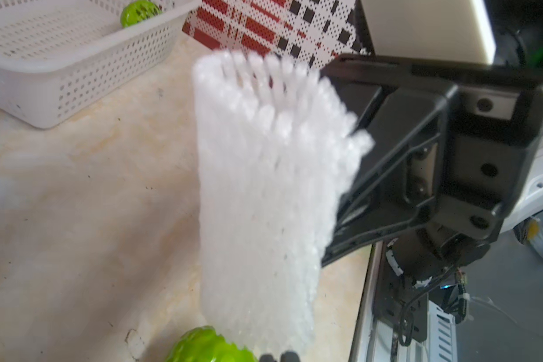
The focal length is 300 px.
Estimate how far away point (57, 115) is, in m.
0.340
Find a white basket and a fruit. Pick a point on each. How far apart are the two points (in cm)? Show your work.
White basket: pixel (1, 16), depth: about 42.6 cm
Fruit: pixel (141, 9), depth: about 46.0 cm
Offset across the image: about 19.0 cm
Depth offset = 46.0 - 42.6 = 3.4 cm
Distance = sqrt(offset across the image^2 + depth offset^2) = sqrt(19.0^2 + 3.4^2) = 19.3 cm
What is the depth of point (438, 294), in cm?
42.4
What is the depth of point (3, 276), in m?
0.250
